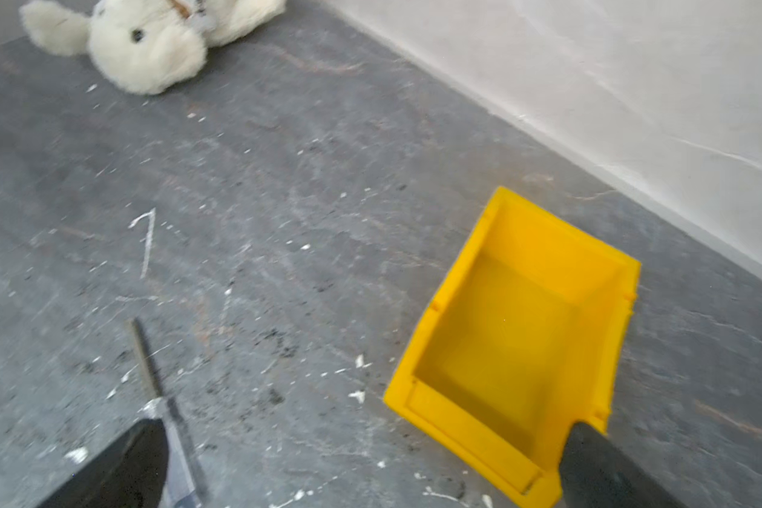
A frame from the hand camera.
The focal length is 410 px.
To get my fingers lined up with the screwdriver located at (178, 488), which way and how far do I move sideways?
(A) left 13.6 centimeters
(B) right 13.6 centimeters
A
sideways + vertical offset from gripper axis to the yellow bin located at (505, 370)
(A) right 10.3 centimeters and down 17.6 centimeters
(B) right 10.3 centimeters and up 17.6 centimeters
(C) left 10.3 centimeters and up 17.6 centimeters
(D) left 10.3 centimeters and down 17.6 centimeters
A
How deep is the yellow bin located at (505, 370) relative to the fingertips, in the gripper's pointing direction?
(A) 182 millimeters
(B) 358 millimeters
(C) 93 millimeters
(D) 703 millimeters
A
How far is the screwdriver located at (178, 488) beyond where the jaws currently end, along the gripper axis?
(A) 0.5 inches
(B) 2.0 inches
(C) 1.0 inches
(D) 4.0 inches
D
